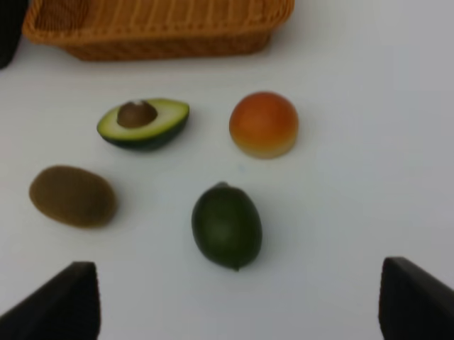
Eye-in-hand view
1. Which side of the brown kiwi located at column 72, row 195 do I nudge, left or right, so it ends up farther from the middle of the image?
right
2. To keep a tool well away from the halved avocado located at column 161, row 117, on which side of the brown kiwi should it wait, left or right in the image?
left
3. If y coordinates were measured upward from the bottom edge of the photo, which of the halved avocado or the brown kiwi would have the smaller y?
the brown kiwi
